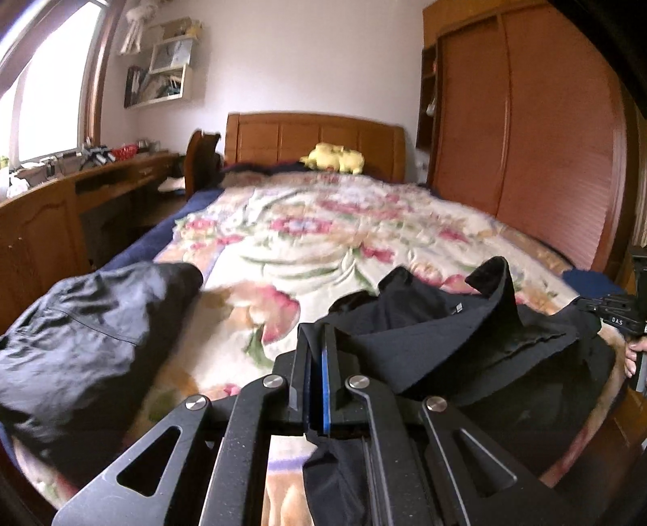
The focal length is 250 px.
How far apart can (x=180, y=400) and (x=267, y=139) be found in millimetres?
1833

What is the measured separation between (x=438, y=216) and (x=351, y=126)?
117.2 centimetres

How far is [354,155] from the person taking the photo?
1.621m

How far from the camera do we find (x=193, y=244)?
22.34 inches

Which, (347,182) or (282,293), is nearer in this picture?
(282,293)

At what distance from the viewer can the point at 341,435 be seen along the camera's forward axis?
0.061 metres

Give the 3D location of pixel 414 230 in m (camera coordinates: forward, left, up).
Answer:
(0.771, -0.319, 0.137)

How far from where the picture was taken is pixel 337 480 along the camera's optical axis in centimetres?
13.5

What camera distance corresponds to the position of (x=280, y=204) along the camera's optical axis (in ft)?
3.113

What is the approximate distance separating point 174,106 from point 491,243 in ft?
7.451

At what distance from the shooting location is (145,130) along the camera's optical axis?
57.65 inches

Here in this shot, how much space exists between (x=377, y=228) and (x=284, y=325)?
20.58 inches

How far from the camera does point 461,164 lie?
1307 mm

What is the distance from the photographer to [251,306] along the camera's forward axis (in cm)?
36.7

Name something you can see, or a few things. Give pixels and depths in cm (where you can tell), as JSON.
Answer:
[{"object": "black garment", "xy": [464, 344]}, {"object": "yellow plush toy", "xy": [335, 158], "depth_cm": 158.4}]

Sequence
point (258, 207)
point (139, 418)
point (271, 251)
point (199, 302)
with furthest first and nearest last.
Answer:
point (258, 207) > point (271, 251) > point (199, 302) > point (139, 418)

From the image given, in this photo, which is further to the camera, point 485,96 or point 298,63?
point 298,63

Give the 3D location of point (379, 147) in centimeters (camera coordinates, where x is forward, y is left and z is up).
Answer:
(179.2, -49.8, 100.4)
